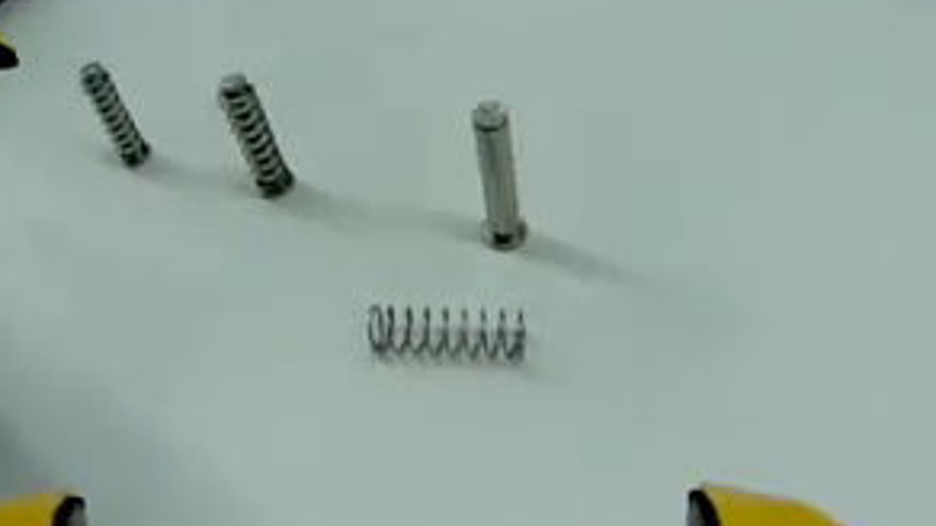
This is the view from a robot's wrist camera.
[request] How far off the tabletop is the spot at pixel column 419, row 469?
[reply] approximately 0.0 cm
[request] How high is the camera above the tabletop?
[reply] approximately 18.9 cm
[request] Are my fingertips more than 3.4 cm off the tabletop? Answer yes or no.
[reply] yes
